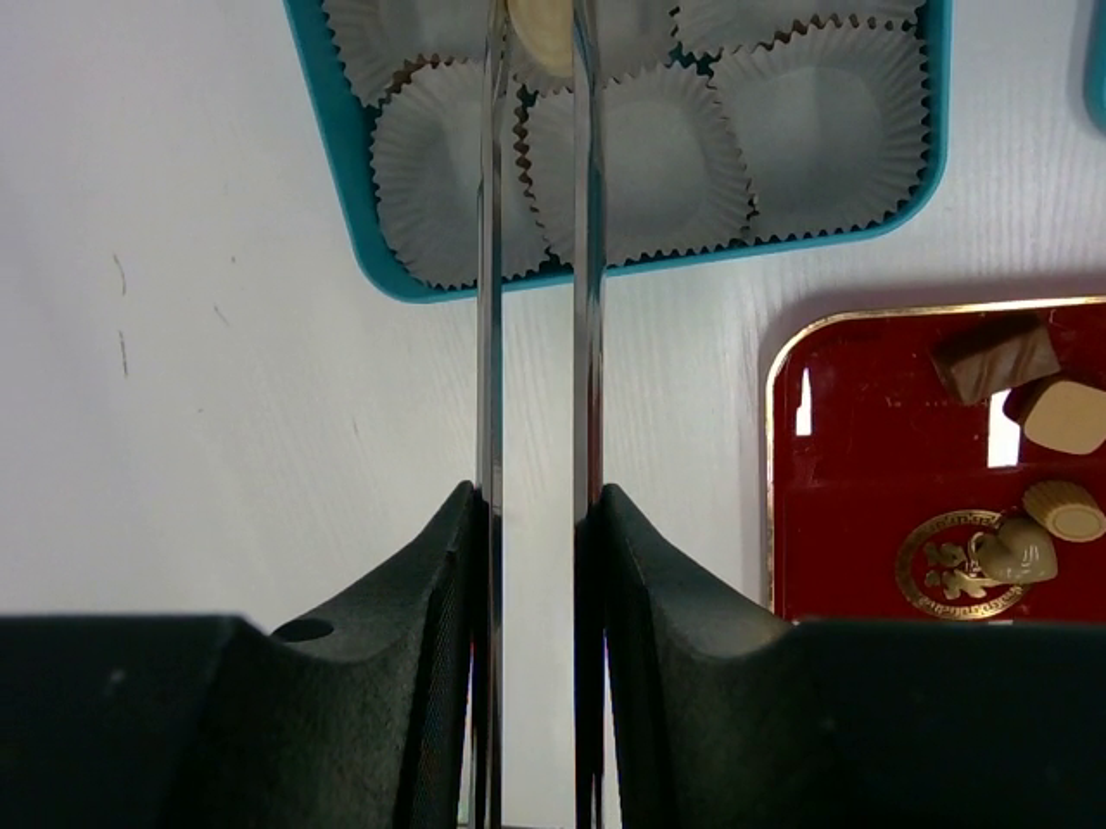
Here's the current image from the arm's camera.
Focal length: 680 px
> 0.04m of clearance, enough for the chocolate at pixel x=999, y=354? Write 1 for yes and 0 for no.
1
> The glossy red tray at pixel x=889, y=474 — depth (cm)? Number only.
27.7
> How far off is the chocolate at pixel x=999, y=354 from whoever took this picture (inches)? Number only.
9.3
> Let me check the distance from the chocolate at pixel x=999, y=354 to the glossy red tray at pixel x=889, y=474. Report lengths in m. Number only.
0.064
